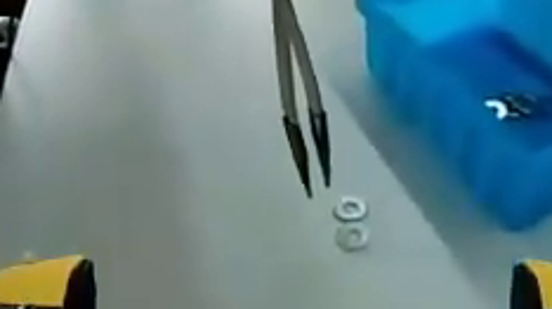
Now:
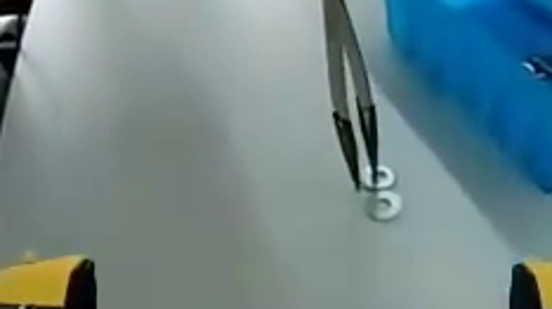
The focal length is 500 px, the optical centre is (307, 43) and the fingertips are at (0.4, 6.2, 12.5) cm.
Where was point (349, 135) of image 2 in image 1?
[298, 141]
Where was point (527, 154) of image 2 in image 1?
[494, 192]
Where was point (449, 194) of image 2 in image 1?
[417, 228]
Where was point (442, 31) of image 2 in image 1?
[419, 66]
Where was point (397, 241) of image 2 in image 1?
[366, 272]
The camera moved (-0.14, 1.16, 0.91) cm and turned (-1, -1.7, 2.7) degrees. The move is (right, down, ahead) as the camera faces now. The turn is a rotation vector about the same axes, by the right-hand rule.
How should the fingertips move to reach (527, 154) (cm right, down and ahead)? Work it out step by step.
Match in image 1: (494, 192)
Lens distortion: too large to triangulate
Estimated depth ~ 19.9 cm
Right of the camera ~ 9.6 cm
Down from the camera ~ 4.8 cm
From the fingertips = (right, down, depth) - fingertips = (9.6, 4.8, 19.9) - (0.4, 6.2, 12.5) = (9.2, -1.4, 7.4) cm
Would the fingertips close on that exact spot? no
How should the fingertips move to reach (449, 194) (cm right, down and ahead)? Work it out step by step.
Match in image 1: (417, 228)
Lens distortion: too large to triangulate
Estimated depth ~ 20.3 cm
Right of the camera ~ 6.1 cm
Down from the camera ~ 6.5 cm
From the fingertips = (right, down, depth) - fingertips = (6.1, 6.5, 20.3) - (0.4, 6.2, 12.5) = (5.7, 0.3, 7.8) cm
Would the fingertips close on that exact spot? no
